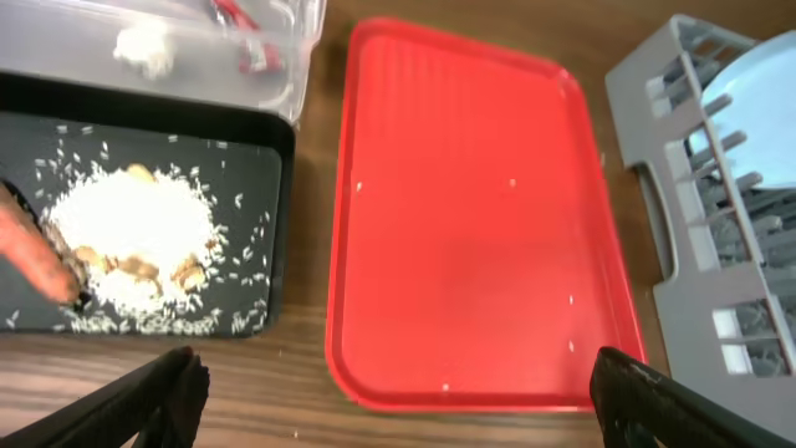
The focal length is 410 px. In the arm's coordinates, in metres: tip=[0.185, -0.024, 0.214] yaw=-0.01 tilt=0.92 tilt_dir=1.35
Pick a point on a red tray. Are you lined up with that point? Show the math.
Red tray: pixel (481, 303)
Spot straight below the gripper: (311, 398)
Error right in the picture ≈ 0.143 m
Error up in the picture ≈ 0.081 m
Picture right, in the arm's axes = (cos(yaw), sin(yaw)) = (cos(-0.01), sin(-0.01)) = (1.000, -0.010)
Picture up, in the arm's axes = (-sin(yaw), cos(yaw)) = (0.010, 1.000)
Move = error right · picture right + error up · picture up = 0.143 · (1.000, -0.010) + 0.081 · (0.010, 1.000) = (0.144, 0.080) m
Target = tip + move = (0.185, -0.024) + (0.144, 0.080) = (0.329, 0.056) m
Length of the move = √(0.144² + 0.080²) = 0.165 m
Lined up (within 0.02 m)? 0.165 ≥ 0.02, so no
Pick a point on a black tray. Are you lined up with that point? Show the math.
Black tray: pixel (133, 120)
Spot straight below the gripper: (311, 398)
Error right in the picture ≈ -0.165 m
Error up in the picture ≈ 0.205 m
Picture right, in the arm's axes = (cos(yaw), sin(yaw)) = (cos(-0.01), sin(-0.01)) = (1.000, -0.010)
Picture up, in the arm's axes = (-sin(yaw), cos(yaw)) = (0.010, 1.000)
Move = error right · picture right + error up · picture up = -0.165 · (1.000, -0.010) + 0.205 · (0.010, 1.000) = (-0.163, 0.207) m
Target = tip + move = (0.185, -0.024) + (-0.163, 0.207) = (0.022, 0.183) m
Length of the move = √((-0.163)² + 0.207²) = 0.263 m
Lined up (within 0.02 m)? 0.263 ≥ 0.02, so no
